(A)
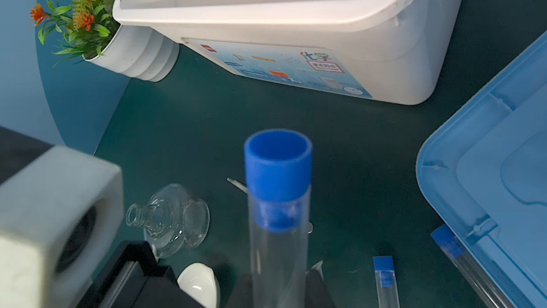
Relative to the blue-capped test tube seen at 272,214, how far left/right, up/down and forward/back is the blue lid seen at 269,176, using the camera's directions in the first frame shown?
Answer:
Left by 0.1 cm; up by 0.9 cm; back by 0.4 cm.
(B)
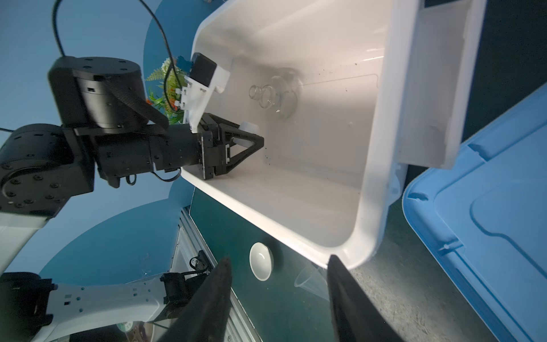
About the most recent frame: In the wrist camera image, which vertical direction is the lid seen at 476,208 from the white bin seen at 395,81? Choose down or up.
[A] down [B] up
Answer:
A
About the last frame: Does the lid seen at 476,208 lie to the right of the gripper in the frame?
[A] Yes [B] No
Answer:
A
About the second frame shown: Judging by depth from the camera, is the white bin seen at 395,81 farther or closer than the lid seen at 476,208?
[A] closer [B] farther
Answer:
A
